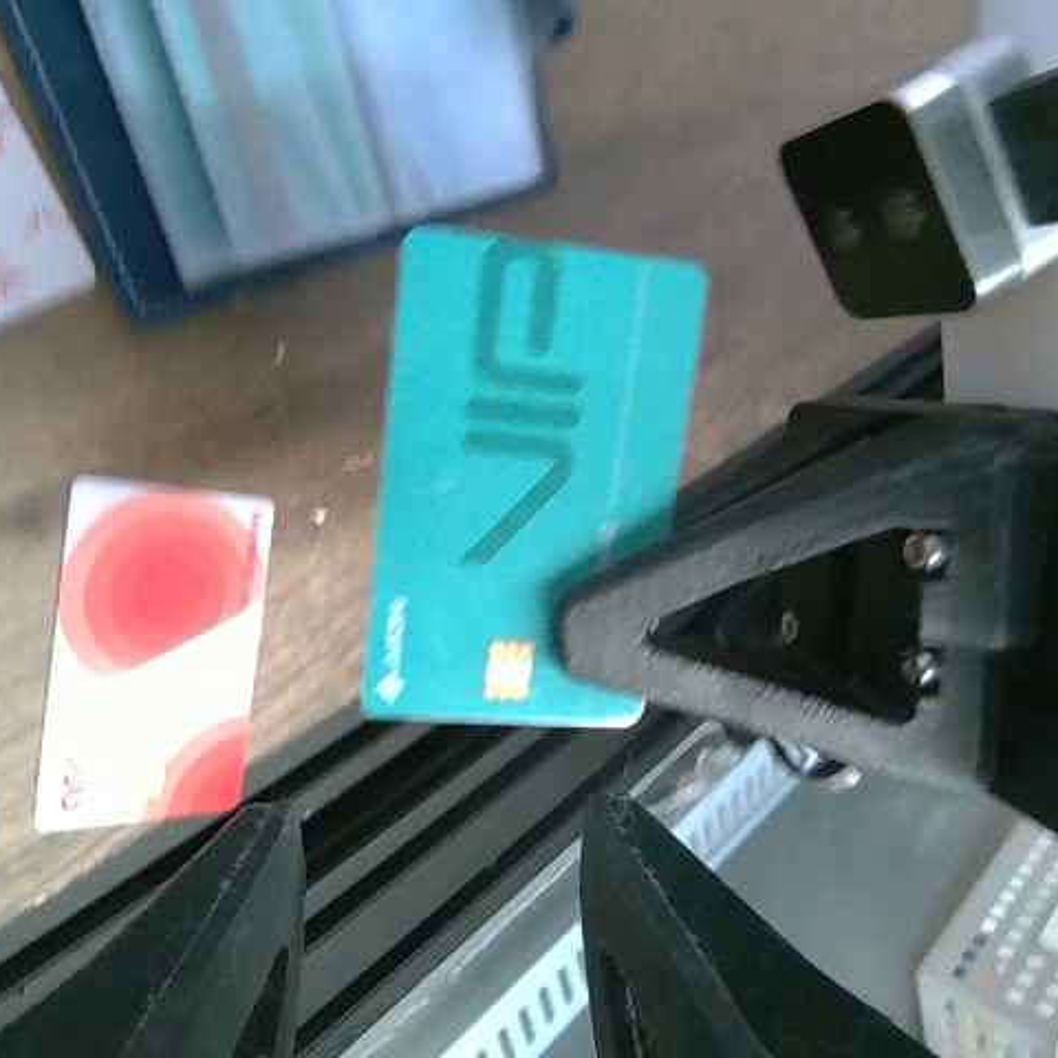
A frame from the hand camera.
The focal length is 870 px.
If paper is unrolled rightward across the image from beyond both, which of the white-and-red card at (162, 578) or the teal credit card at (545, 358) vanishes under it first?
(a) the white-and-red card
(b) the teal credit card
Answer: a
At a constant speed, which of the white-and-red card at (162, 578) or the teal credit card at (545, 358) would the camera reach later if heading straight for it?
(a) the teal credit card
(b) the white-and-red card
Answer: b
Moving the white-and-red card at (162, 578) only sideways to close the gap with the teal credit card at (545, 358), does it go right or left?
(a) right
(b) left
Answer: a
